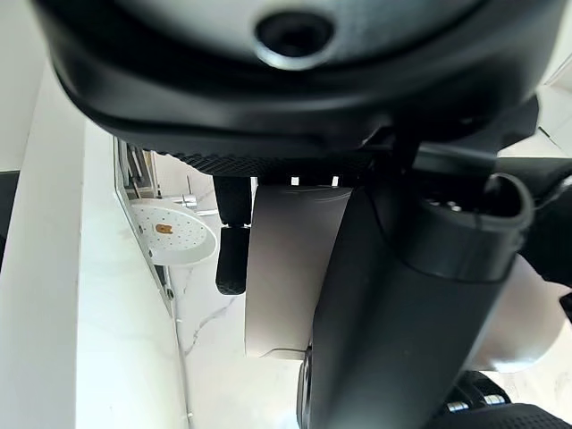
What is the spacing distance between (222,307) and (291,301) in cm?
66.7

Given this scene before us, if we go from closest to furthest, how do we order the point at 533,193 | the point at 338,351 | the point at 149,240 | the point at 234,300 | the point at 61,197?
the point at 338,351 → the point at 533,193 → the point at 61,197 → the point at 149,240 → the point at 234,300

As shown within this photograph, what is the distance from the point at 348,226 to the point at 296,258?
0.094 ft

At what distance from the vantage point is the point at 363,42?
1.64 inches

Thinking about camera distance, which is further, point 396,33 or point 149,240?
point 149,240

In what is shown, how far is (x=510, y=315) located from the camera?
9.4 cm

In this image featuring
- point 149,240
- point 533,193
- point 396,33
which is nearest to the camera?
point 396,33

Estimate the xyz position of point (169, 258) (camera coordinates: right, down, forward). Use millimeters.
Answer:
(-238, 64, 497)

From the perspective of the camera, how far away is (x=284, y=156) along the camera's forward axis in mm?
62

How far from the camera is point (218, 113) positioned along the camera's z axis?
0.05 metres

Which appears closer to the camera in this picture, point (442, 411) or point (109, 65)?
point (109, 65)

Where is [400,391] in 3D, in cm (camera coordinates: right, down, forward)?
(2.3, 3.8, 6.1)

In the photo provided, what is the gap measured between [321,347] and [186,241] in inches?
18.02

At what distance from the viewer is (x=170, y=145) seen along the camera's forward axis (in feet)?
0.20

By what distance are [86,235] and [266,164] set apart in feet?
0.65

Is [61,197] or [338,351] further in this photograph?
[61,197]

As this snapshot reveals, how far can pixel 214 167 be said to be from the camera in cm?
9.2

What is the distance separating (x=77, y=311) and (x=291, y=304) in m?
0.17

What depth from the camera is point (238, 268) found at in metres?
0.14

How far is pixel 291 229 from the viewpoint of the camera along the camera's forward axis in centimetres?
9.1

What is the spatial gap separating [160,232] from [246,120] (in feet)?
1.50

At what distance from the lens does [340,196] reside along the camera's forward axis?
0.10m

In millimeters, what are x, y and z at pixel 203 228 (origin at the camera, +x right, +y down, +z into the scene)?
(-163, 7, 463)
